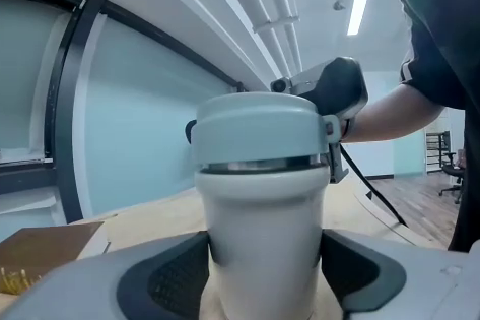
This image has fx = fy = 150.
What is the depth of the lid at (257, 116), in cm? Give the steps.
Actual span ≈ 2.9 cm
Edges: (256, 92), (261, 159)
Span in pixels = √((261 − 256)² + (159 − 92)²) = 67 px
Distance from the camera = focal length × actual span ÷ span in pixels = 150 × 2.9 ÷ 67 = 6.5 cm
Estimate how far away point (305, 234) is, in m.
0.072
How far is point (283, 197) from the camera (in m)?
0.063
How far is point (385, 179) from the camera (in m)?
3.120
